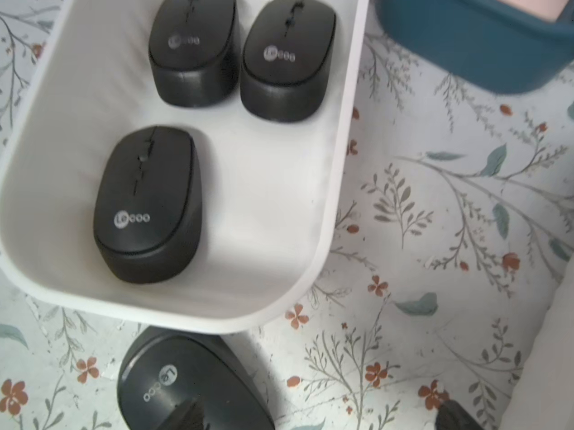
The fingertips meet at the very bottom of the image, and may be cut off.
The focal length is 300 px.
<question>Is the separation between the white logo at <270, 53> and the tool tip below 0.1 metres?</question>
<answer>No.</answer>
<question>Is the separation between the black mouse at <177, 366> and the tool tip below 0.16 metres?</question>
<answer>Yes.</answer>
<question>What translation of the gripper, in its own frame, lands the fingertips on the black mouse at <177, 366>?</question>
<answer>Left 0.076 metres, down 0.036 metres, forward 0.054 metres.</answer>
